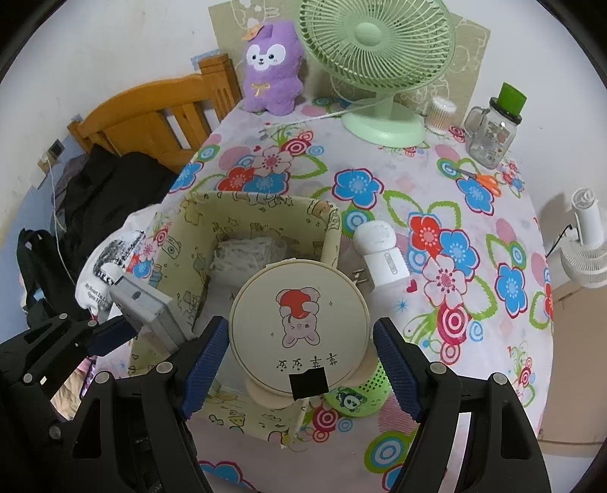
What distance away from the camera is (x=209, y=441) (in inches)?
7.71

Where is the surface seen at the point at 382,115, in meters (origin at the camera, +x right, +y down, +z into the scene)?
(0.155, -0.276, 0.366)

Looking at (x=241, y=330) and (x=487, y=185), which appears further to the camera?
(x=487, y=185)

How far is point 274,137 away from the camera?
1.307 ft

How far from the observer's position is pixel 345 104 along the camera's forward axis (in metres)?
0.439

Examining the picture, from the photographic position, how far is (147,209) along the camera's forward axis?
56.9 centimetres

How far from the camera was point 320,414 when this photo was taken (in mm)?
209

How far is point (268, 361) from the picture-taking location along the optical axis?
0.107 m

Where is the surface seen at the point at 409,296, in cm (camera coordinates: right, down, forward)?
(12.8, 4.4, 25.5)

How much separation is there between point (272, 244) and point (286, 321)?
0.141 m

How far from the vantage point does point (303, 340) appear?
112 millimetres

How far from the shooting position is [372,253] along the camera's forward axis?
25.8 cm

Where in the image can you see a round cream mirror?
(299,326)

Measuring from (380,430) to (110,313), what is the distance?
40.9cm

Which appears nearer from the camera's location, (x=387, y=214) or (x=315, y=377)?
(x=315, y=377)

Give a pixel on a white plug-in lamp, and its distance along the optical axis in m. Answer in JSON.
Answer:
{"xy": [379, 250], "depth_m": 0.262}

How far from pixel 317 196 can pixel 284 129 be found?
0.194 m
